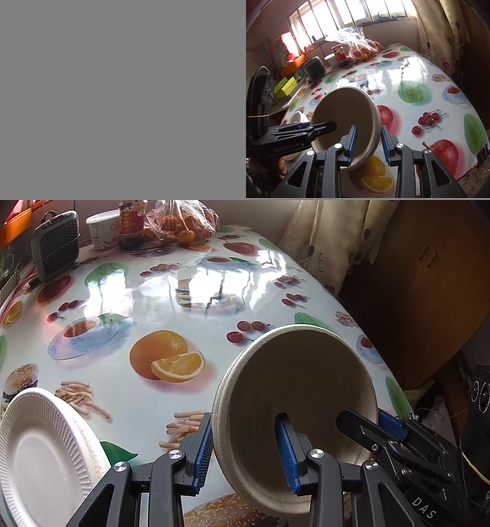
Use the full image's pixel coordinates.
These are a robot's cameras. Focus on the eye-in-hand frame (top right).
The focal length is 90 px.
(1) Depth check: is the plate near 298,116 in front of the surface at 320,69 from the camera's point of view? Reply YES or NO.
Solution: YES
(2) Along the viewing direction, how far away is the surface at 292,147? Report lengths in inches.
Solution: I'd estimate 2.6 in.
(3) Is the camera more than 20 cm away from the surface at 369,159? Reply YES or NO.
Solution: NO
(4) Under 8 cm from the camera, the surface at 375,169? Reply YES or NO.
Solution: NO
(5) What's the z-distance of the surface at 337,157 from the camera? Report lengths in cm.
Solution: Maybe 6.7 cm.
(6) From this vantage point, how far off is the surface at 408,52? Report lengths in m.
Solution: Close to 0.389 m.
